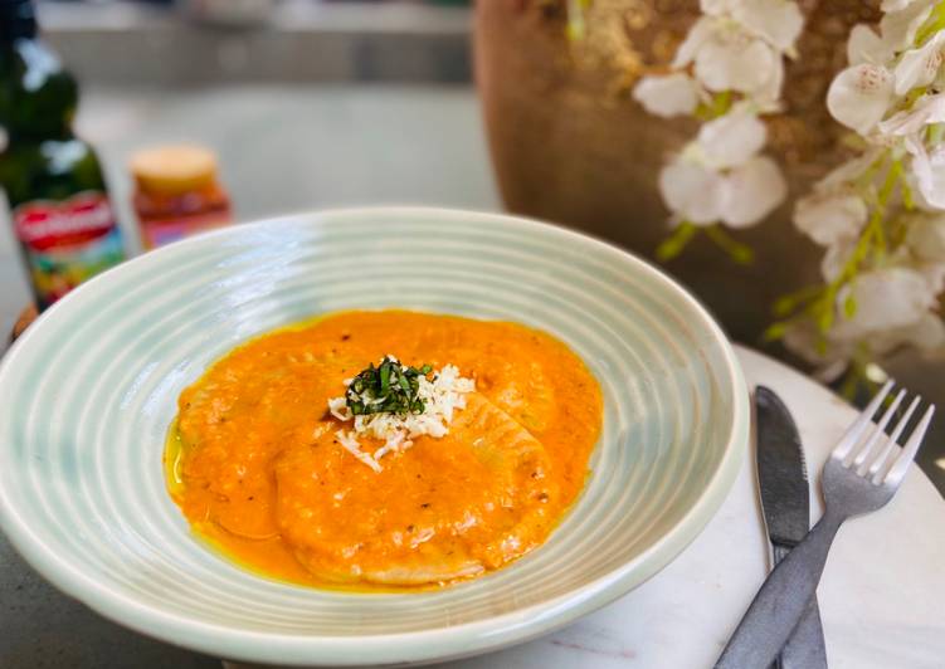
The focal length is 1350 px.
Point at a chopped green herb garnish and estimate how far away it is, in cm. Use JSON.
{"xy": [386, 389], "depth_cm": 49.3}
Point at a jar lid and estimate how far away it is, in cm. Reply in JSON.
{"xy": [174, 169], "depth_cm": 75.9}
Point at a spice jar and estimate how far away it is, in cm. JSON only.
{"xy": [178, 194], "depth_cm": 75.7}
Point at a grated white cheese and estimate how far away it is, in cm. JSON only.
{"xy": [407, 424], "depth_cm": 49.0}
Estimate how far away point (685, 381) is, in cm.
49.8
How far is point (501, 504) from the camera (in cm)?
47.3
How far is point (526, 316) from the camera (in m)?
0.566
